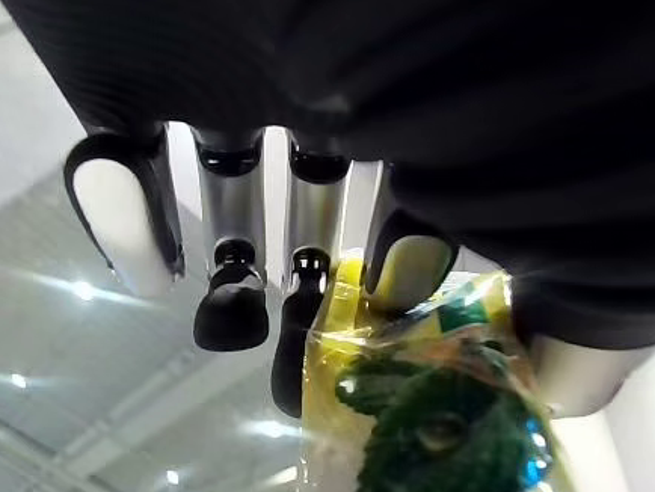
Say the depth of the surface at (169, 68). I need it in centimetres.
The surface at (169, 68) sits about 6.8 cm away.
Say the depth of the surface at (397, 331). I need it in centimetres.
The surface at (397, 331) sits about 9.6 cm away.
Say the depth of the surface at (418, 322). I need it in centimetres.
The surface at (418, 322) sits about 9.6 cm away.
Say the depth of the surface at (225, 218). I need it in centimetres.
The surface at (225, 218) sits about 12.1 cm away.
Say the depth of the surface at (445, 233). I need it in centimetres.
The surface at (445, 233) sits about 8.4 cm away.
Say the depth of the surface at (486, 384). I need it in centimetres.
The surface at (486, 384) sits about 7.6 cm away.
